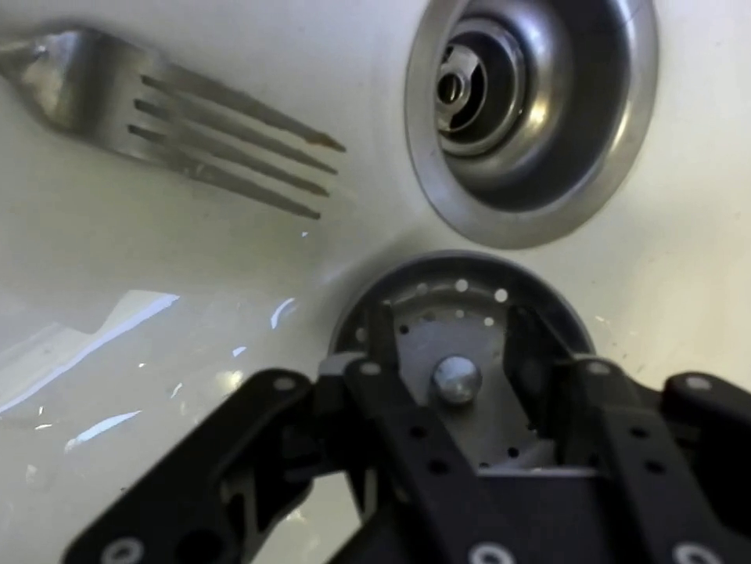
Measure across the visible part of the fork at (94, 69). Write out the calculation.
Physical size ~ 2.6 cm
Opposite edges: (70, 135), (108, 33)
Apparent size = sqrt((108 - 70)**2 + (135 - 33)**2) = 109 px
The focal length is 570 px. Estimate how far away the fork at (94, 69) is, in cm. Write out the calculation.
Depth = focal length * physical size / apparent size = 570 * 2.6 / 109 = 13.6 cm
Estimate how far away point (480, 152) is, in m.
0.22
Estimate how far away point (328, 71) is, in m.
0.17
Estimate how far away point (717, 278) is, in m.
0.28
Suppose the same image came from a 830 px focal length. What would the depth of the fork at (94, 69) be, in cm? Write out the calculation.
Depth = focal length * physical size / apparent size = 830 * 2.6 / 109 = 19.8 cm
